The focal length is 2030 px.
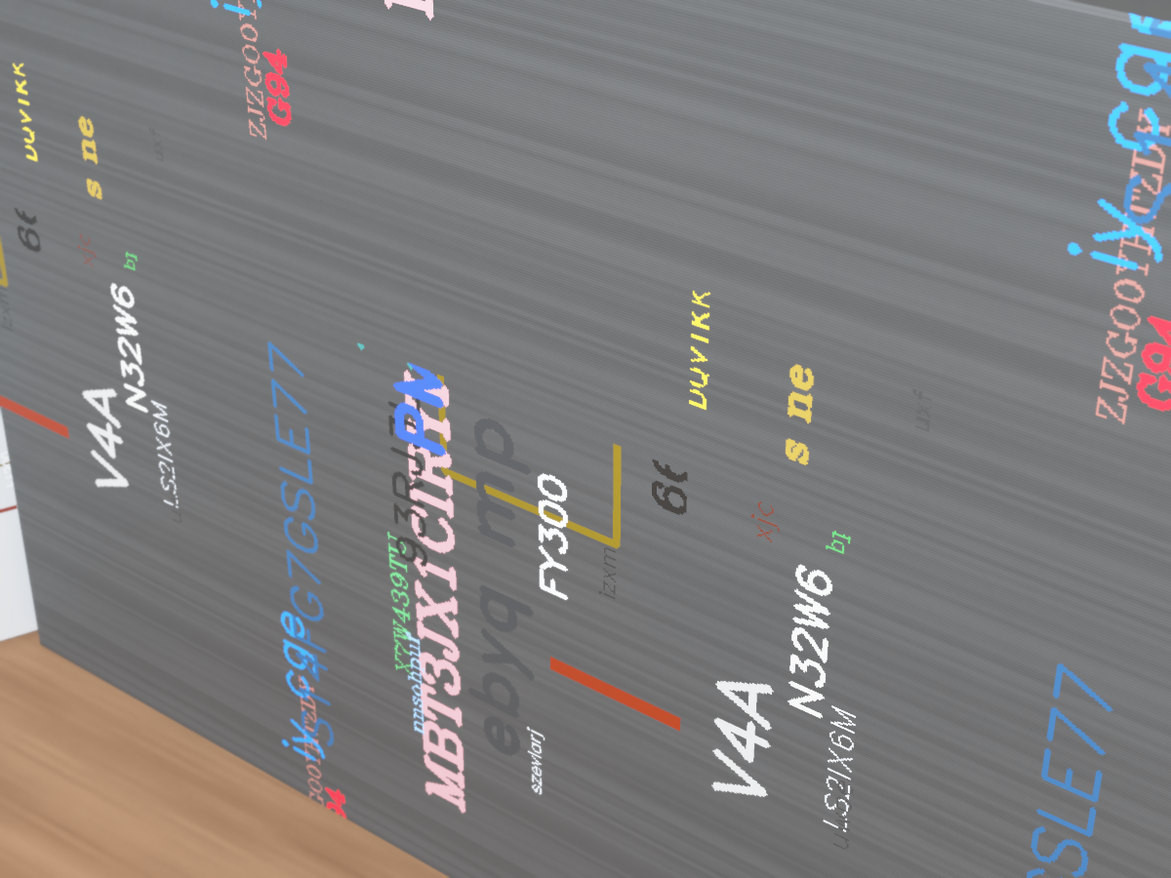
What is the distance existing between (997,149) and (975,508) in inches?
1.99

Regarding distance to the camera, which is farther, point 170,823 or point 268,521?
point 170,823

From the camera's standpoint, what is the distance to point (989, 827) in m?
0.29

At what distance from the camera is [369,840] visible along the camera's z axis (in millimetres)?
393

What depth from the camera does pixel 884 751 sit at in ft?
0.98

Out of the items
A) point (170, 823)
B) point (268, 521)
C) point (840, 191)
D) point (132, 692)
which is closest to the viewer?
point (840, 191)

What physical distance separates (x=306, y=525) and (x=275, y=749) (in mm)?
61

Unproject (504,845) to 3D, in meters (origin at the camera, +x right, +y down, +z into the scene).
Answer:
(-0.015, 0.074, 0.368)

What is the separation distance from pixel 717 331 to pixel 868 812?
78 mm

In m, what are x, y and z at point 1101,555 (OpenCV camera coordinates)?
(0.066, 0.015, 0.260)

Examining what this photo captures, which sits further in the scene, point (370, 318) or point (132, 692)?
point (132, 692)

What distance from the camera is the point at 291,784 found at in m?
0.41

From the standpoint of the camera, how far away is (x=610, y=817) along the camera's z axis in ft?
1.13

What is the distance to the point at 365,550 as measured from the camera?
1.175 feet

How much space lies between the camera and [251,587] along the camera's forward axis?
386 mm

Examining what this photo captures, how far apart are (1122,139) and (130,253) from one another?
195mm

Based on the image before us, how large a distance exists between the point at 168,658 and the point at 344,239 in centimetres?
12.6

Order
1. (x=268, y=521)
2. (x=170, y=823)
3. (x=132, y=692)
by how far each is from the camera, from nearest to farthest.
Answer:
(x=268, y=521), (x=170, y=823), (x=132, y=692)

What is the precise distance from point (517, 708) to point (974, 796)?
8.9 cm

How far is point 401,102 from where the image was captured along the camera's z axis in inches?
12.08

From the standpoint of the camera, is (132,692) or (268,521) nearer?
(268,521)

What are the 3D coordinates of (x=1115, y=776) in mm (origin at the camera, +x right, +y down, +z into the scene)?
(71, 45, 273)

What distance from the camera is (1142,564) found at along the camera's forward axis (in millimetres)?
256
